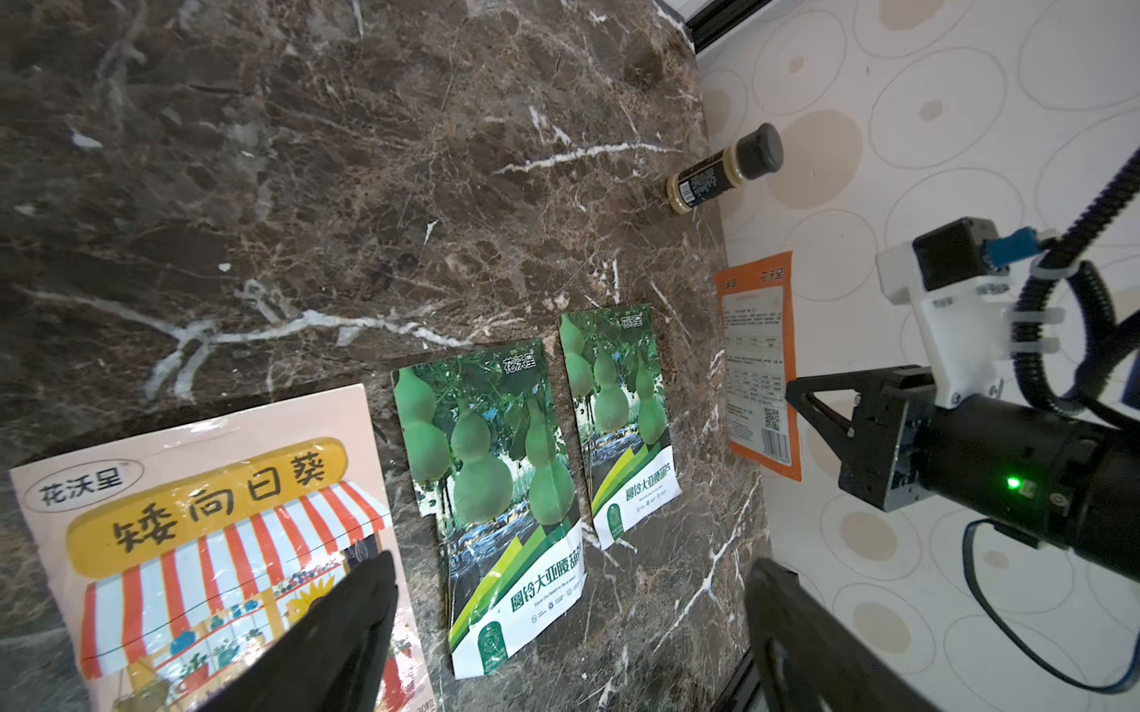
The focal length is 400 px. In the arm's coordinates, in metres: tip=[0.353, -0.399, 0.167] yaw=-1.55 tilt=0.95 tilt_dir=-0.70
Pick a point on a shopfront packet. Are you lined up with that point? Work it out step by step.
Shopfront packet: pixel (210, 530)
Where the gripper would land if lowered vertically: (365, 506)
Offset right in the image ≈ -0.059 m
Offset up in the image ≈ -0.003 m
Image right, in the arm's axes = (cos(yaw), sin(yaw)) = (cos(-1.55), sin(-1.55)) = (0.021, -1.000)
Image up, in the arm's axes = (-sin(yaw), cos(yaw)) = (1.000, 0.021)
Move = offset right · image right + offset up · image up = -0.059 · (0.021, -1.000) + (-0.003) · (1.000, 0.021) = (-0.004, 0.059) m
Goal = tip + move = (0.353, -0.399) + (-0.004, 0.059) = (0.349, -0.340) m
Distance to move = √((-0.004)² + 0.059²) = 0.059 m
Lined up (within 0.02 m)? 0.059 ≥ 0.02, so no
